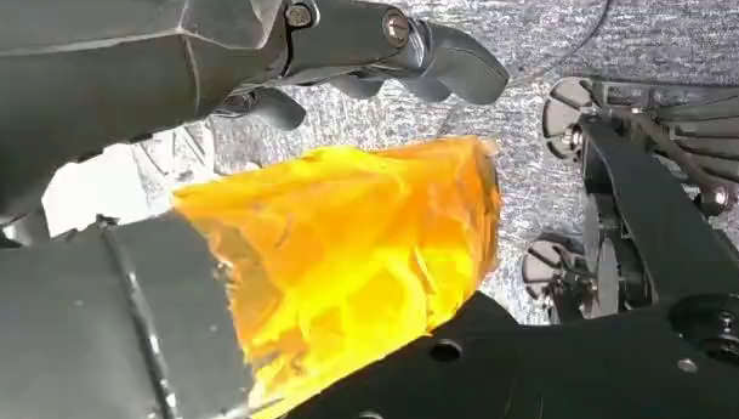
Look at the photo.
The photo places the spot at column 653, row 272 at a depth of 11.1 in.
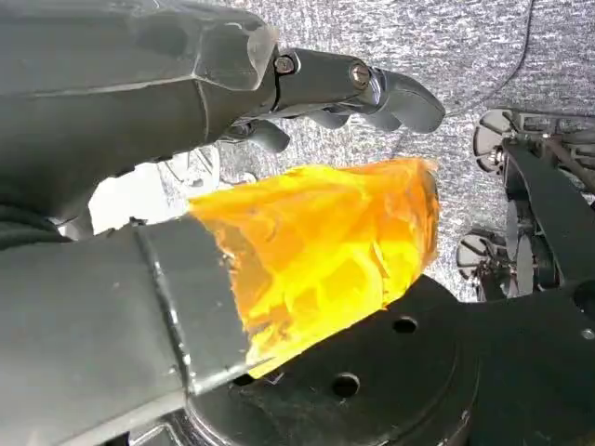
The photo places the spot at column 535, row 150 at a depth of 20.5 in.
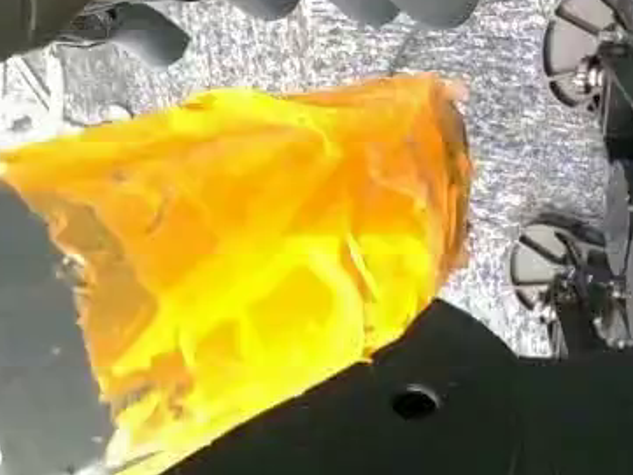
The photo places the spot at column 455, row 377 at a depth of 6.4 in.
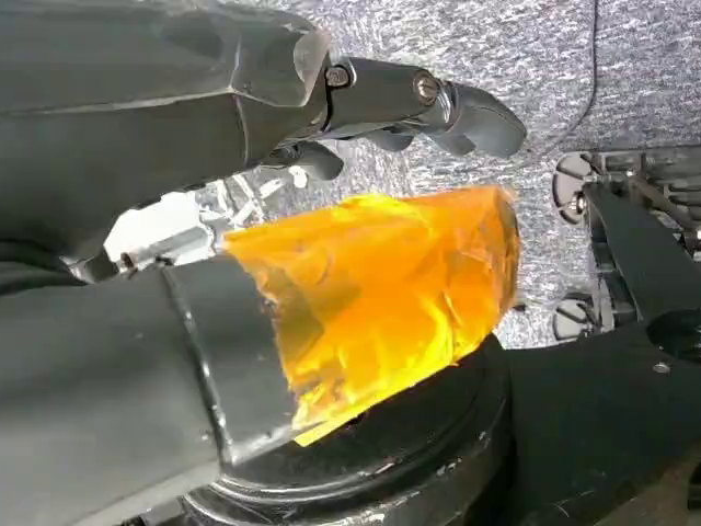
The photo places the spot at column 272, row 183 at a depth of 41.3 in.
